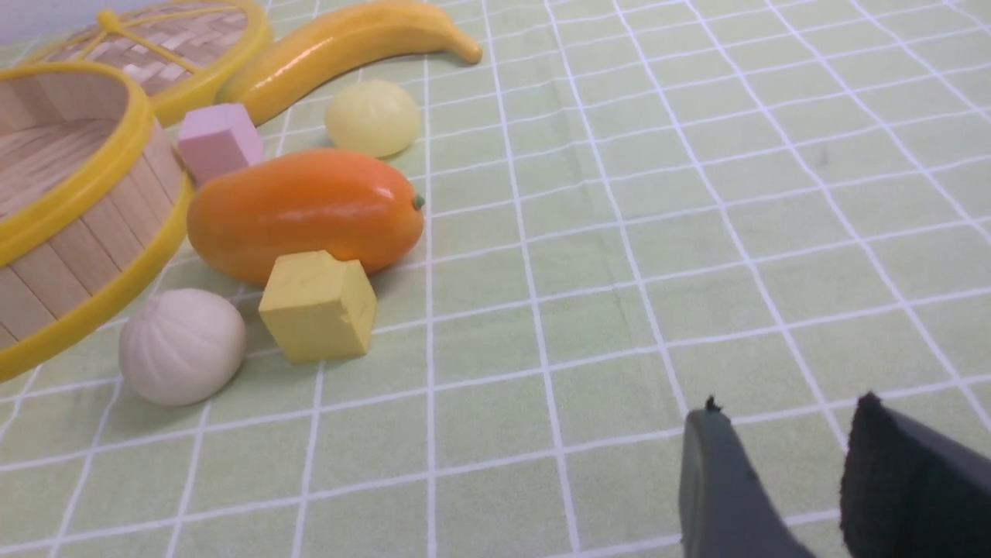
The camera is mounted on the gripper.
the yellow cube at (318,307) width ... 5 cm
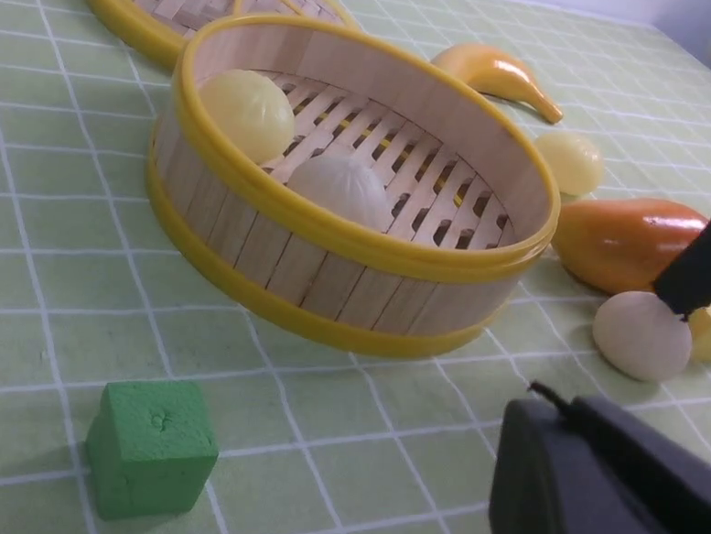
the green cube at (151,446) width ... 5 cm
